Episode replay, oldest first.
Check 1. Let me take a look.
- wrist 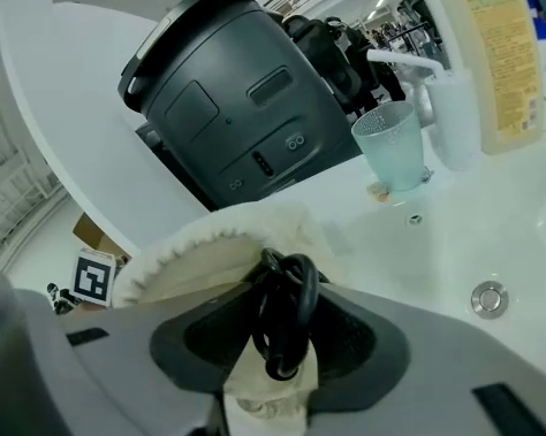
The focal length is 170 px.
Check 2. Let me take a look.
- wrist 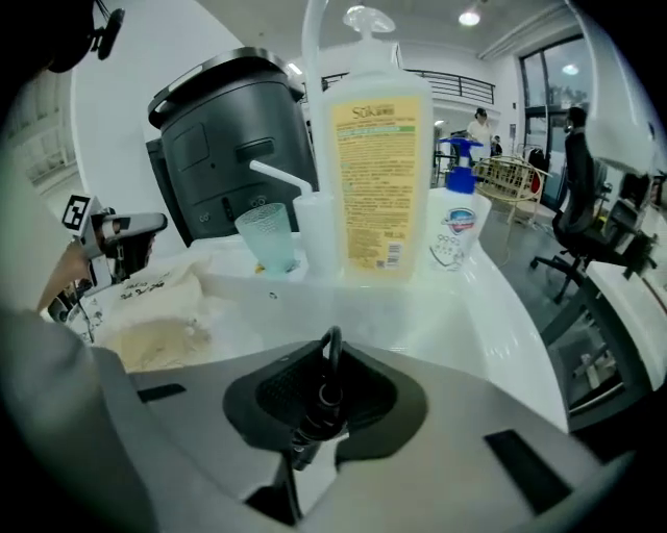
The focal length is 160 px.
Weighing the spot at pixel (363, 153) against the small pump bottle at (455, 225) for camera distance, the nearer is the spot at pixel (363, 153).
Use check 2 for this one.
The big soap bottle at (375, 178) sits 12.8 cm from the camera.
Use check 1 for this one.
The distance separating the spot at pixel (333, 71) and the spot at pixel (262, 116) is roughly 103.8 cm.
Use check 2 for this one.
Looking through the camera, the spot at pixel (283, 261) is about 24.8 cm away.
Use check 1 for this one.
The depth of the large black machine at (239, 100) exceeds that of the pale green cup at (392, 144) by 23.9 cm.
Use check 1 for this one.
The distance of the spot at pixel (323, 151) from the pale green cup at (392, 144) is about 32.6 cm.
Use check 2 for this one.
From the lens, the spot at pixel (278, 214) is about 20.3 cm away.
